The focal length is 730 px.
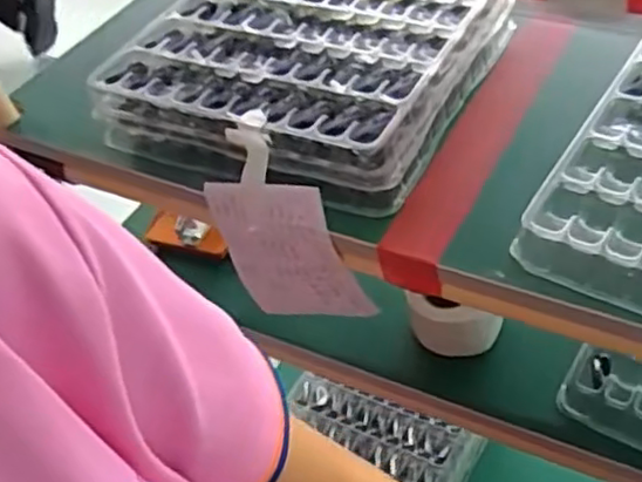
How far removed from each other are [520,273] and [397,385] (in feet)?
0.701

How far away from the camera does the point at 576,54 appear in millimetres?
599

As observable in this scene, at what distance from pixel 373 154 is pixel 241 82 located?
0.136 meters

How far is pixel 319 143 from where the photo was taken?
50.3cm

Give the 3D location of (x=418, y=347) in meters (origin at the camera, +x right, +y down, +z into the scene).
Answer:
(0.087, 0.093, 0.630)

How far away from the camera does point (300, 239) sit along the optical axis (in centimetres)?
52.3

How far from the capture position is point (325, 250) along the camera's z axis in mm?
518

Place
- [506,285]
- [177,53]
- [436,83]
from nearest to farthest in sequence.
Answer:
1. [506,285]
2. [436,83]
3. [177,53]

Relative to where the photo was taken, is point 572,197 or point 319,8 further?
point 319,8

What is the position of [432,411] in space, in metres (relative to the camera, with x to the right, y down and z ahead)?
(0.096, 0.145, 0.610)

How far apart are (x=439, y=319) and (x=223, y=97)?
24.0cm

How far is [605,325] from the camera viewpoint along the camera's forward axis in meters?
0.416

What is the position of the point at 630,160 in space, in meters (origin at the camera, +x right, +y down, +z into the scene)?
(0.208, -0.055, 0.465)

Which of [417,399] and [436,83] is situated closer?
[436,83]

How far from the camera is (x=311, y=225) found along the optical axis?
20.00 inches

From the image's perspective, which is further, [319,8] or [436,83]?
[319,8]

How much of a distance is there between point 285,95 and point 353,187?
0.097m

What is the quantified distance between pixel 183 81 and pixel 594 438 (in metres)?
0.424

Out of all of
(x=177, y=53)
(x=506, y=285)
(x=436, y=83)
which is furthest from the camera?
(x=177, y=53)

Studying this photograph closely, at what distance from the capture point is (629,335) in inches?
16.10

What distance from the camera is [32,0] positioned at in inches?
80.90

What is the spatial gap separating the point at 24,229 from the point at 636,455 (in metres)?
0.476

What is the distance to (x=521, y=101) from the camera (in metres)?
0.607
